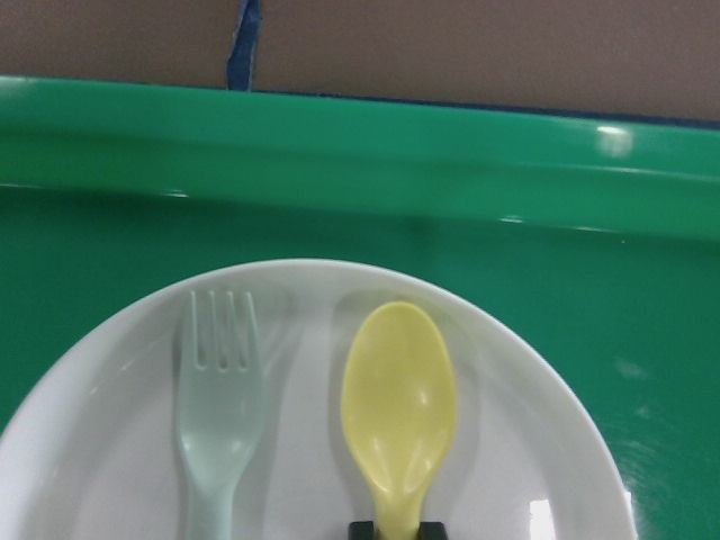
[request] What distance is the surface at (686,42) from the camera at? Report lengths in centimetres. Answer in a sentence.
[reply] The depth of the surface at (686,42) is 17.4 centimetres.
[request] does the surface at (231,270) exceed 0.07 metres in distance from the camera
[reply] Yes.
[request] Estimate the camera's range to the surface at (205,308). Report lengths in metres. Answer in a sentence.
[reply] From the viewpoint of this photo, the surface at (205,308) is 0.156 metres away.
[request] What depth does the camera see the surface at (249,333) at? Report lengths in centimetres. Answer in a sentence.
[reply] The surface at (249,333) has a depth from the camera of 15.7 centimetres.
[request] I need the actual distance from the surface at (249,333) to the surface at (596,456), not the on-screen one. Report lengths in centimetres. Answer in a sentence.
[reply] As the crow flies, the surface at (249,333) to the surface at (596,456) is 10.7 centimetres.
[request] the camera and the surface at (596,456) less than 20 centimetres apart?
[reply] Yes.
